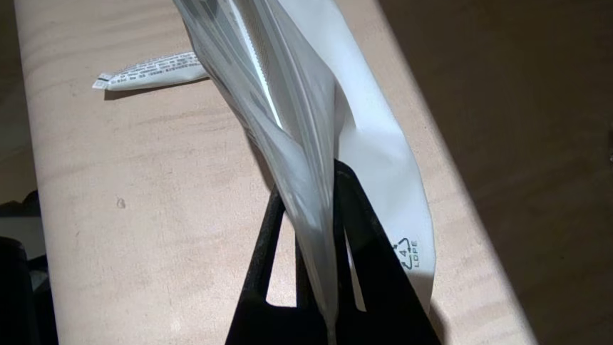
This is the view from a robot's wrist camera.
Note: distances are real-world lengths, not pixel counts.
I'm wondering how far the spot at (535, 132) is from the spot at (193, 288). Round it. 17 centimetres
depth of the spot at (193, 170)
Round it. 22 centimetres
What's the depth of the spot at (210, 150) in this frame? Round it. 23 centimetres
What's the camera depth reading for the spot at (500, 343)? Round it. 19 centimetres
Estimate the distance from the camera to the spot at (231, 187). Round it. 22 centimetres
